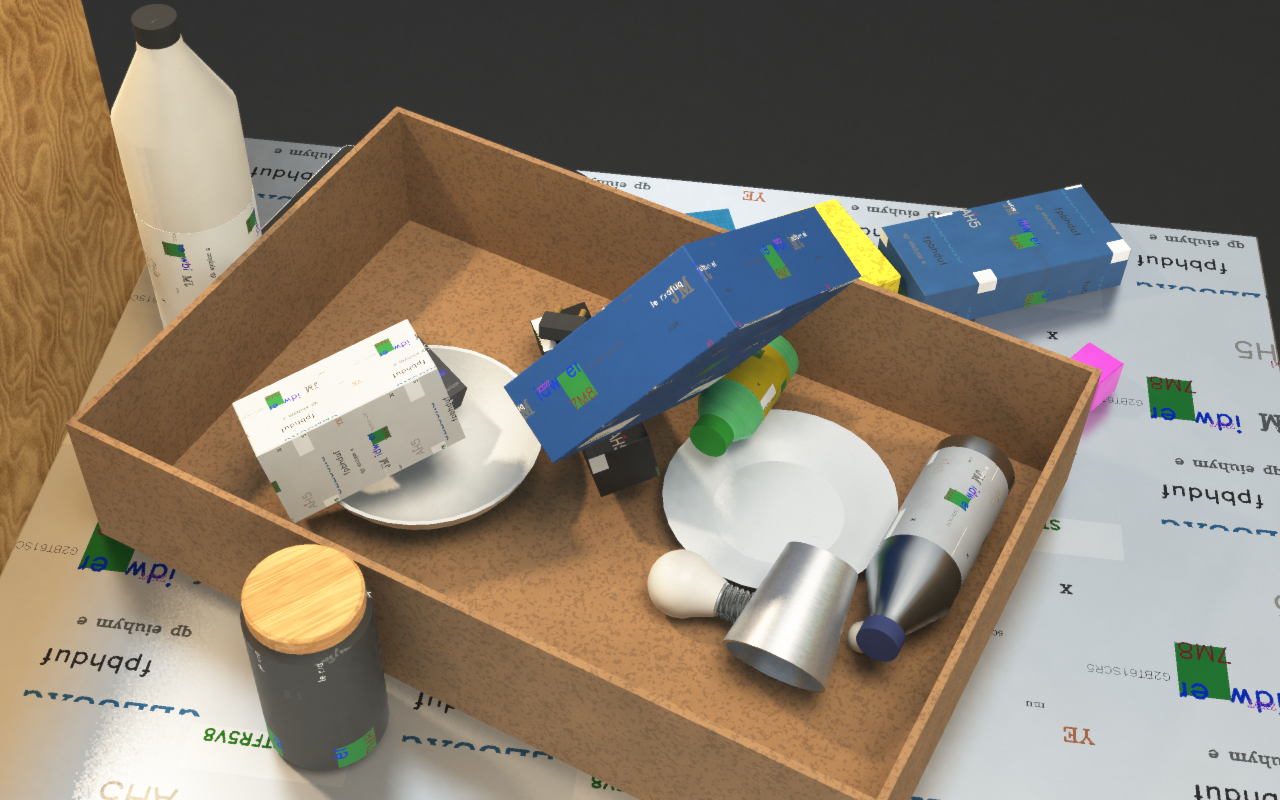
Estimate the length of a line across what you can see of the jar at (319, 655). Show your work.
Real size: about 7.7 cm
Edge pixels: (253, 672), (378, 641)
Size in the image = sqrt((378 - 253)^2 + (672 - 641)^2) = 129 px
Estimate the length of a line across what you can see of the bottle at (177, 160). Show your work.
Real size: about 8.6 cm
Edge pixels: (125, 174), (244, 144)
Size in the image = sqrt((244 - 125)^2 + (174 - 144)^2) = 123 px
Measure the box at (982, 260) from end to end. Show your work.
Real size: about 19.3 cm
Edge pixels: (900, 278), (1117, 232)
Size in the image = sqrt((1117 - 900)^2 + (278 - 232)^2) = 222 px
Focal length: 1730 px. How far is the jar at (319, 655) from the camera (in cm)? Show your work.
Depth = focal length * real size / size in the image = 1730 * 7.7 / 129 = 103.3 cm
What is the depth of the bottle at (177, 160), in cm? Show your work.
Depth = focal length * real size / size in the image = 1730 * 8.6 / 123 = 121.0 cm
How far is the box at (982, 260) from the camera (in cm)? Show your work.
Depth = focal length * real size / size in the image = 1730 * 19.3 / 222 = 150.4 cm
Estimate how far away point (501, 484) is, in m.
1.275
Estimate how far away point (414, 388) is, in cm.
118.0
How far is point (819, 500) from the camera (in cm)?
128.6
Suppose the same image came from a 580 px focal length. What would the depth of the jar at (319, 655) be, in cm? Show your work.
Depth = focal length * real size / size in the image = 580 * 7.7 / 129 = 34.6 cm
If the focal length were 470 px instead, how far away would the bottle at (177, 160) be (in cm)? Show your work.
Depth = focal length * real size / size in the image = 470 * 8.6 / 123 = 32.9 cm
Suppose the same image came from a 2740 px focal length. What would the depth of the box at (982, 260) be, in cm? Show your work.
Depth = focal length * real size / size in the image = 2740 * 19.3 / 222 = 238.2 cm
